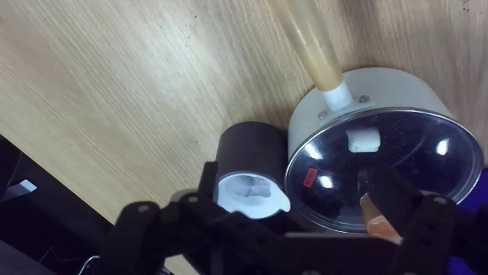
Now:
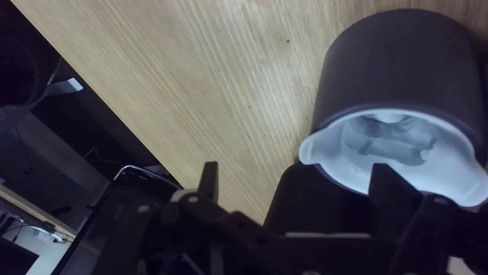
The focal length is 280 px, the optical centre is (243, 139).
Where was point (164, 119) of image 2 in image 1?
[128, 201]
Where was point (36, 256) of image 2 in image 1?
out of view
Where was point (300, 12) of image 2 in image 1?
[198, 128]
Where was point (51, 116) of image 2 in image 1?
[0, 224]
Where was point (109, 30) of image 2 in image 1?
[85, 150]
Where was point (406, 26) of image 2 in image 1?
[245, 131]
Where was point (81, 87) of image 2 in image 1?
[34, 187]
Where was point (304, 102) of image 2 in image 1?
hidden
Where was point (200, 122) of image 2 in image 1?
[155, 197]
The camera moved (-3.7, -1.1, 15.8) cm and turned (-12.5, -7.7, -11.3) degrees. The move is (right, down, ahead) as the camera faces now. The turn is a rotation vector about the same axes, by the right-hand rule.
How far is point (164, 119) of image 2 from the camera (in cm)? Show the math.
Same point in image 1: (128, 201)
Lens distortion: small
Corrected for the turn = (128, 201) rotated by (12.5, 7.7, 11.3) degrees = (168, 119)
Parallax in x = 168 - 164 = 4 px, too small to triangulate
Estimated depth ≈ 35.1 cm
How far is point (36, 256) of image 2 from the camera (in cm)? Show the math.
Same point in image 1: out of view, so can't triangulate
Estimated depth ≈ 208.6 cm
